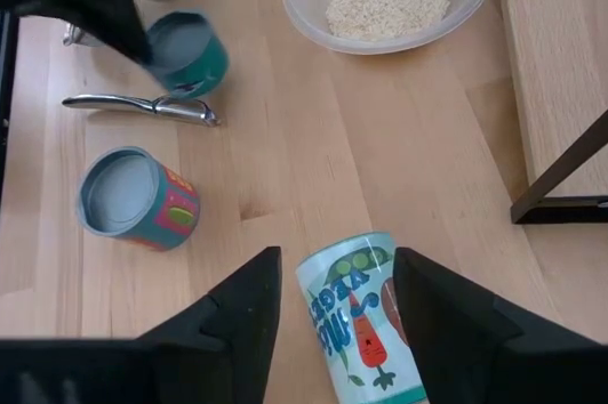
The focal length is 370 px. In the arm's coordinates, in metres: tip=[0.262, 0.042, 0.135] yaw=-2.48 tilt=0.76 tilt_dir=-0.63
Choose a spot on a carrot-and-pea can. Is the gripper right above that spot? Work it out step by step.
Carrot-and-pea can: pixel (344, 274)
Where the gripper would land: (369, 300)
Offset right in the image ≈ -0.012 m
Offset up in the image ≈ 0.014 m
Image right, in the arm's axes = (cos(yaw), sin(yaw)) = (cos(-2.48), sin(-2.48)) = (-0.789, -0.614)
Image up, in the arm's axes = (-sin(yaw), cos(yaw)) = (0.614, -0.789)
Move = offset right × image right + offset up × image up = -0.012 × (-0.789, -0.614) + 0.014 × (0.614, -0.789) = (0.018, -0.004) m
Goal = tip + move = (0.262, 0.042) + (0.018, -0.004) = (0.280, 0.038) m
Distance to move = √(0.018² + (-0.004)²) = 0.018 m
Lined up (within 0.02 m)? 0.018 < 0.02, so yes
